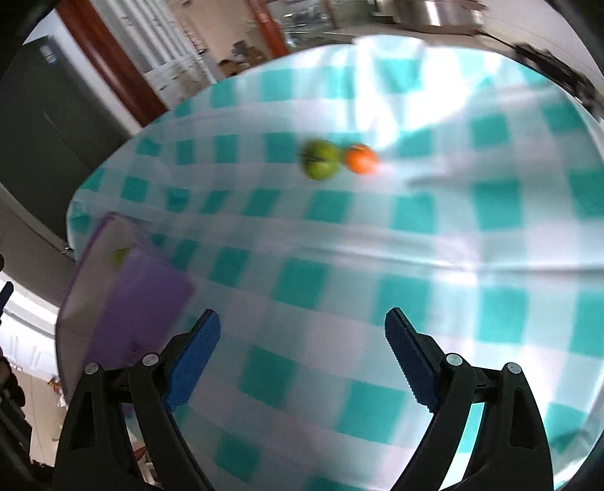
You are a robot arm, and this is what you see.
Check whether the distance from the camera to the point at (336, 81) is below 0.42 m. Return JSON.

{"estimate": true}

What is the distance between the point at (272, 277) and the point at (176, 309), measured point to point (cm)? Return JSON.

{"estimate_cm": 16.2}

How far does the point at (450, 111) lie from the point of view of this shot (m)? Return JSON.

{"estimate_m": 0.231}

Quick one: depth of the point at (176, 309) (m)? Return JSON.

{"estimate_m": 0.304}

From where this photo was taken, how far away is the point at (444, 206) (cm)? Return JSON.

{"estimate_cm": 23.8}

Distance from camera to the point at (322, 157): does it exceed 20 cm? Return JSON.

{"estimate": true}

